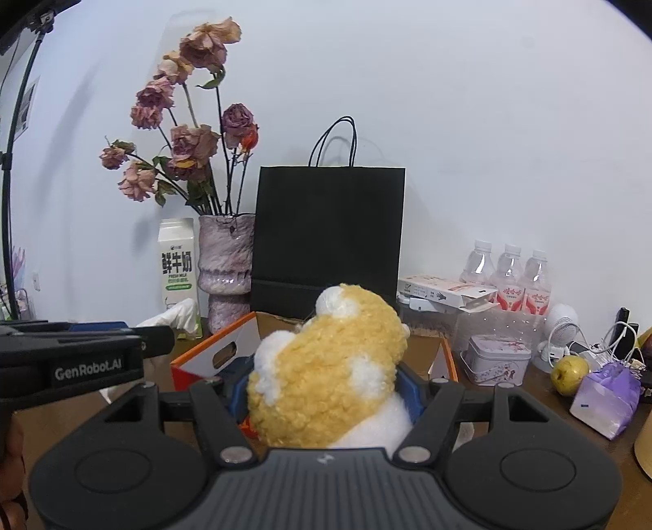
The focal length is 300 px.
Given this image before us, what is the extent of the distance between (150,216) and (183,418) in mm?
785

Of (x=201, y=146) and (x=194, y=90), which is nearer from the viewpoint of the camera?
(x=201, y=146)

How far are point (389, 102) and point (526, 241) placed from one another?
381 millimetres

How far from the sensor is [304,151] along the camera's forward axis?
562 mm

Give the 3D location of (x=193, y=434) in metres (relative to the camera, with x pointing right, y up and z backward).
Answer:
(-0.149, -0.155, -0.286)

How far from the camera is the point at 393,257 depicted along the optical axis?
0.451m

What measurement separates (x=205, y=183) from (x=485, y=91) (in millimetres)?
566

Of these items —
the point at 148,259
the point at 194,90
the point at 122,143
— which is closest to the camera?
the point at 122,143

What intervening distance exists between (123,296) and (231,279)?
0.526 m

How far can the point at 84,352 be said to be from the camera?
0.276 feet

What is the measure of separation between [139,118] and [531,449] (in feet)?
2.155

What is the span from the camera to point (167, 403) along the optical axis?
82mm

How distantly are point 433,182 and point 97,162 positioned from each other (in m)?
0.999

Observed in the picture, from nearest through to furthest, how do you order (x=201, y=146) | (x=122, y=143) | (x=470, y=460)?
(x=470, y=460) → (x=201, y=146) → (x=122, y=143)

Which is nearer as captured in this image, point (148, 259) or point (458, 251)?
point (458, 251)

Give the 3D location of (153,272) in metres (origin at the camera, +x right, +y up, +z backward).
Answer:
(-0.476, 0.060, -0.730)

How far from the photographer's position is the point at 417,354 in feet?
1.536

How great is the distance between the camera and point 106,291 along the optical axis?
80.7 centimetres

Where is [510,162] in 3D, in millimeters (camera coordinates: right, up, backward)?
(352, 254, -465)

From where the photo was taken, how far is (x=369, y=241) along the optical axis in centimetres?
45.8

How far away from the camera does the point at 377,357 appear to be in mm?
111

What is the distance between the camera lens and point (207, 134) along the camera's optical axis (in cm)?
40.0
